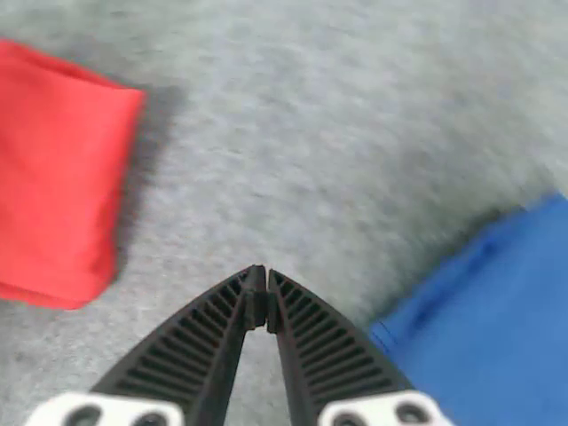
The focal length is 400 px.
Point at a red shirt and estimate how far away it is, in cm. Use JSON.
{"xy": [52, 187], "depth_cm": 23.6}
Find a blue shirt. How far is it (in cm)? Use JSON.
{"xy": [497, 311], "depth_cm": 23.6}
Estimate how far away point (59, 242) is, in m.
0.24
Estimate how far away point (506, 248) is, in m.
0.24
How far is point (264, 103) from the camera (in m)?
0.28
